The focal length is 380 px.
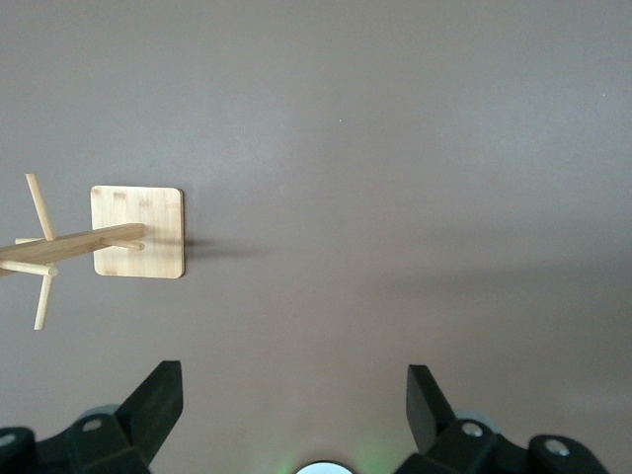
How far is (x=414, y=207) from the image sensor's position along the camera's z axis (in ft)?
2.123

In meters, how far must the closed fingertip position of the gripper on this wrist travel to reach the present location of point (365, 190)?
0.512

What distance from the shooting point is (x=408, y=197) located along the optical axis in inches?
25.39

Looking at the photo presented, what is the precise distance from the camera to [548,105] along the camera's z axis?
61.6 centimetres

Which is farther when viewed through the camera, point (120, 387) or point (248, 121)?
point (120, 387)

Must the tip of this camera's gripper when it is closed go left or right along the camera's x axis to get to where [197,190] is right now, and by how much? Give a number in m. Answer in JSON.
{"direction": "left", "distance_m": 0.199}

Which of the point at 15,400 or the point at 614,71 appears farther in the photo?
the point at 15,400

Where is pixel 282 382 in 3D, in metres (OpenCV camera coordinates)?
(-0.066, 0.259, 0.700)

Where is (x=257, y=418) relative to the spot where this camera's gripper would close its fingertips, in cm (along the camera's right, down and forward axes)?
(-10.5, 26.9, 54.8)

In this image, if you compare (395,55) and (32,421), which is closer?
(395,55)

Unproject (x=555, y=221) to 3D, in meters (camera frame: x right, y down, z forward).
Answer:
(0.400, -0.033, 0.642)

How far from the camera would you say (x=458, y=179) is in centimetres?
63.8

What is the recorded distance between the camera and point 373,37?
611 mm

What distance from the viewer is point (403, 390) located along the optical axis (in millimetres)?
694

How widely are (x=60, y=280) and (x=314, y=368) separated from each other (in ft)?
1.598

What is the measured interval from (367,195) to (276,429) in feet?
1.526

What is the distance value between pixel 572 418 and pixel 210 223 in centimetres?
73.8

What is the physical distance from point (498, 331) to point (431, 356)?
126mm

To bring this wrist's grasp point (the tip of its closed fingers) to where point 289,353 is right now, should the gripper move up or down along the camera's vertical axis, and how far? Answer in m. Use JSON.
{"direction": "down", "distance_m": 0.140}

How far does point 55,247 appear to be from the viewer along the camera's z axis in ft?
1.442

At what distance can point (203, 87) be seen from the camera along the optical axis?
63.1 cm

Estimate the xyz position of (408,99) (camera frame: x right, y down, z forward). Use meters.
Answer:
(0.146, -0.232, 0.622)

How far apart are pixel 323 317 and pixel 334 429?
0.715 ft

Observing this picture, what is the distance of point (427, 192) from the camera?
2.109 ft

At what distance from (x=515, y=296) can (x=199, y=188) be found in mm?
578
